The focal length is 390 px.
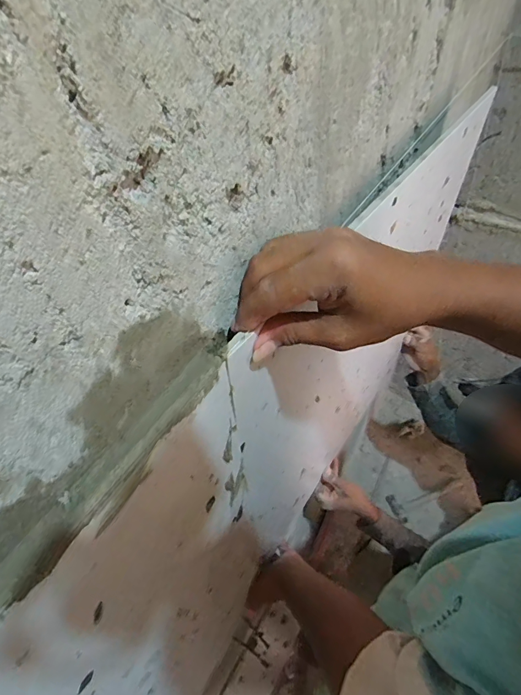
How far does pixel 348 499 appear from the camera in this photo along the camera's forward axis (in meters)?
0.788

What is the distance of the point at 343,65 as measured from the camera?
0.876 feet

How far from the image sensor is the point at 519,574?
0.254 m

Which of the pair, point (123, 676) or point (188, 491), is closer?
point (188, 491)

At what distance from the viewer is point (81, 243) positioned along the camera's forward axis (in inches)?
5.83

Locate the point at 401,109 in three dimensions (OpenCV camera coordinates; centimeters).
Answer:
(14.8, -25.0, 41.5)

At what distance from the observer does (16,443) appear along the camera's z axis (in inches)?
6.19

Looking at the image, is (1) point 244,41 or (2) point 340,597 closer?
(1) point 244,41

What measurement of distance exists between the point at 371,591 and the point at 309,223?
129.2 cm

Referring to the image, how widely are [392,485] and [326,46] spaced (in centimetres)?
141.1

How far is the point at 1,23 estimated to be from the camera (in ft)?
0.339

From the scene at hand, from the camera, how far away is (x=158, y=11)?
5.47 inches

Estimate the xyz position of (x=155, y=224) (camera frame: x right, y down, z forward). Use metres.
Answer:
(-0.047, -0.055, 0.177)

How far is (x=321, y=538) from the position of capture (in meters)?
1.302

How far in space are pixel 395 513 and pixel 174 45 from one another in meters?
1.448

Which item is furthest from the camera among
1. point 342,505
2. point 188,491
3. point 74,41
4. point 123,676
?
point 342,505

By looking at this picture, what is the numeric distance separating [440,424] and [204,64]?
103.8cm

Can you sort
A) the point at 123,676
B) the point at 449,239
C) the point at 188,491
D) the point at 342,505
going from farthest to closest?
the point at 449,239
the point at 342,505
the point at 123,676
the point at 188,491

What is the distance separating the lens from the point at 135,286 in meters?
0.184

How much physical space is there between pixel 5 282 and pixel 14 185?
0.031 meters

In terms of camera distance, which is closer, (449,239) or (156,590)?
(156,590)

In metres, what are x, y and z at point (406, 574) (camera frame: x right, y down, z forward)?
(0.189, 0.294, 0.512)

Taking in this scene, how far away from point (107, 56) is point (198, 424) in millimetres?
183
